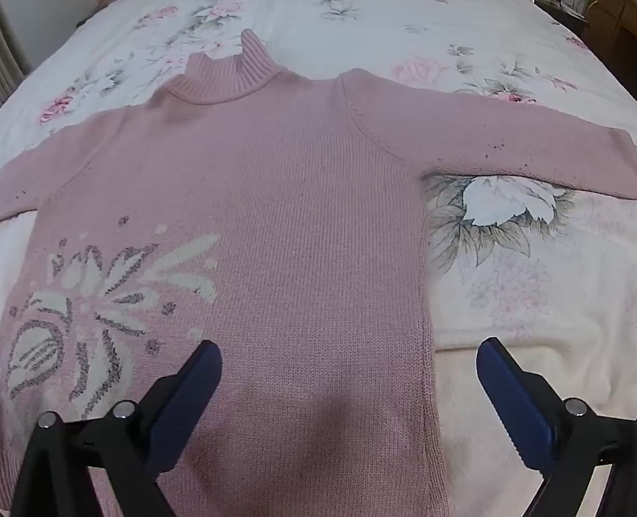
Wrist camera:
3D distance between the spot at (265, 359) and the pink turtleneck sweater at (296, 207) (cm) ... 12.7
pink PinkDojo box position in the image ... Not visible.
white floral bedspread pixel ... (581, 286)
